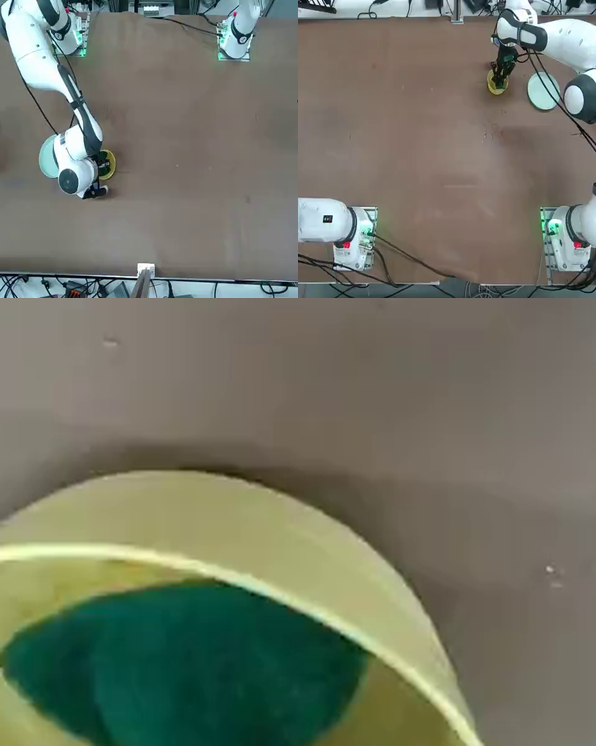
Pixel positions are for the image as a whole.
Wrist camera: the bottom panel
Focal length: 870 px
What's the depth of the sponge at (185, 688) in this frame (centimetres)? 12.9
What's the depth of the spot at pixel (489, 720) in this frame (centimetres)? 17.8
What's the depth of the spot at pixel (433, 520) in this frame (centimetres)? 15.8
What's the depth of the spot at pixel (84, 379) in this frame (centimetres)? 15.2
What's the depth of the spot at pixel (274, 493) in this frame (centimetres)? 15.0
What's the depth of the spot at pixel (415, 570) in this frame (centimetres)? 16.3
